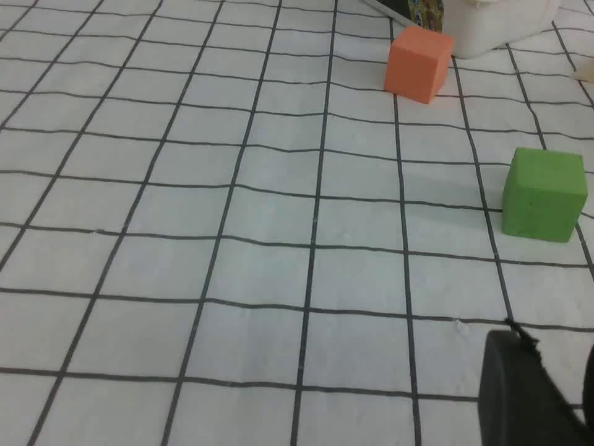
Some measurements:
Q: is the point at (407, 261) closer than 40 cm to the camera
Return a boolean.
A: True
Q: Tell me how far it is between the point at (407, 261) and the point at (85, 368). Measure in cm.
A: 15 cm.
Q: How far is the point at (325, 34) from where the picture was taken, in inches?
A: 18 in.
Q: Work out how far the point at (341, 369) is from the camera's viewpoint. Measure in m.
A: 0.24 m.
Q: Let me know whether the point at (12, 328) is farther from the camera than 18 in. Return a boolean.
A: False
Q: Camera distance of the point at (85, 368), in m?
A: 0.24 m.
